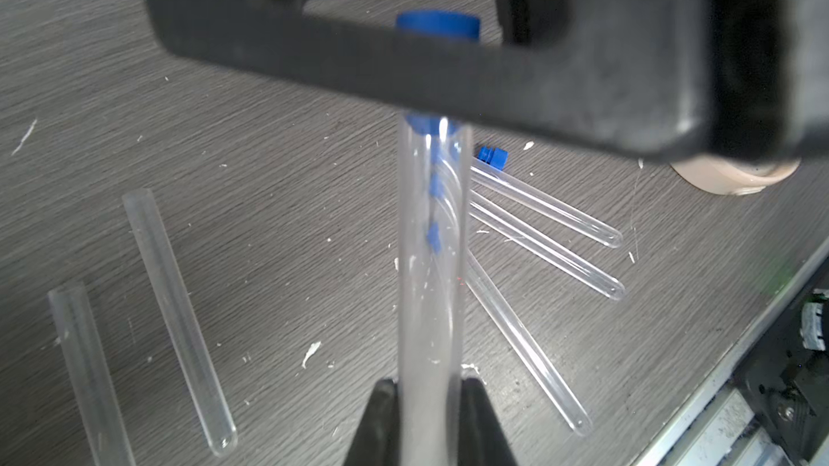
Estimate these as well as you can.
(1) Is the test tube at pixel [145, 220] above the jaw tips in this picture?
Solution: Yes.
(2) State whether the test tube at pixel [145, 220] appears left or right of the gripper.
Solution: Left.
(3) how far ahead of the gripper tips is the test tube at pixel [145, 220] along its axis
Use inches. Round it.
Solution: 6 inches.
